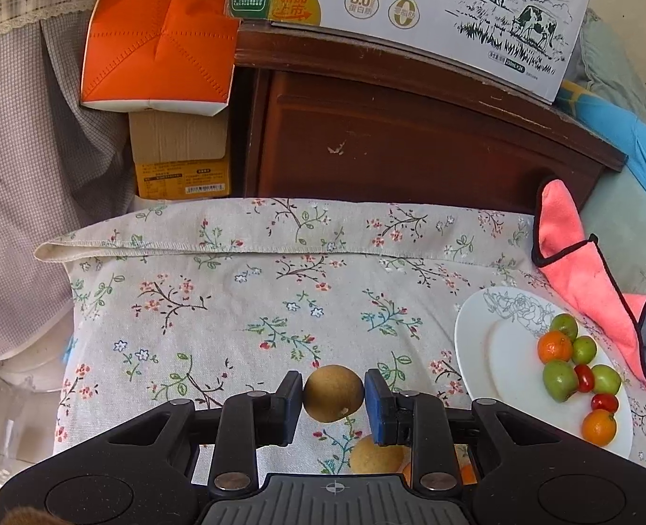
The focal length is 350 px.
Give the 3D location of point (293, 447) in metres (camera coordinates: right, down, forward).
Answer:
(-0.017, 0.102, 0.177)

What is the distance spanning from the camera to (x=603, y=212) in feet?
1.26

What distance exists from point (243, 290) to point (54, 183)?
25.9cm

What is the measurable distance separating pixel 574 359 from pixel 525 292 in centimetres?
8.5

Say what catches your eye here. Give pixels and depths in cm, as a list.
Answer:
- pink towel (586, 275): 34.7 cm
- floral cloth (223, 298): 25.1 cm
- white plate (492, 336): 26.1 cm

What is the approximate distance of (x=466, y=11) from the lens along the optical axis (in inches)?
10.36

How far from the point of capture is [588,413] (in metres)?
0.21

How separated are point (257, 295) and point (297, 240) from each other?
0.06 meters

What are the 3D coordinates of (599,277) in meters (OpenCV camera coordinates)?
(0.340, 0.011, 0.337)

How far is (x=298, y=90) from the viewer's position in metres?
0.26

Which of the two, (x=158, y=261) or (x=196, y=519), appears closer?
(x=196, y=519)

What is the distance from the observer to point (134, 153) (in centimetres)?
37.7

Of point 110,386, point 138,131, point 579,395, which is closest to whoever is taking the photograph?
point 110,386

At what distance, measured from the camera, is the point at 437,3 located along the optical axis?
25.7cm

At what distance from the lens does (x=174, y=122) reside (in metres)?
0.36

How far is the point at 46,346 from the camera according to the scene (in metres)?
0.39

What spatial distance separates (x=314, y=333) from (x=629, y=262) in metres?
0.43

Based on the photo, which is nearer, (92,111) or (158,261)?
(158,261)
